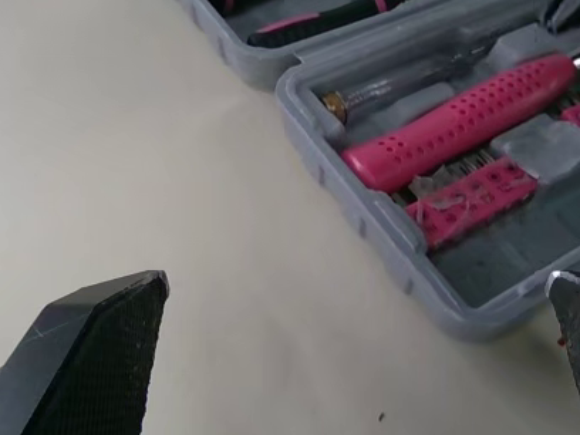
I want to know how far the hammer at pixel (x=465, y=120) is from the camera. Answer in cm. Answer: 19.9 cm
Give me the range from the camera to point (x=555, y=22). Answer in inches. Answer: 8.8 in
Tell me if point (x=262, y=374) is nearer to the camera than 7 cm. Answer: Nope
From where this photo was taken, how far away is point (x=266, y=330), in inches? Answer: 6.9 in
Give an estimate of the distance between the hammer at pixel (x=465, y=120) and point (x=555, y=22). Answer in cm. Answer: 6.8 cm
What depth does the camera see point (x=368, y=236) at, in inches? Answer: 7.2 in
